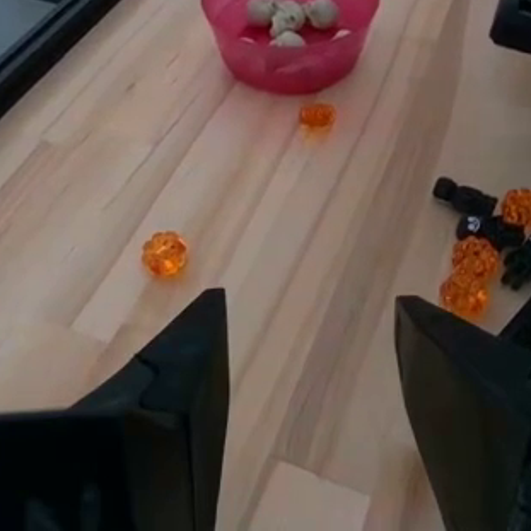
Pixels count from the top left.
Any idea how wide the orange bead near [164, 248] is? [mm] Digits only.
23

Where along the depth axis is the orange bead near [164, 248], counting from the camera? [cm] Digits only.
28.7

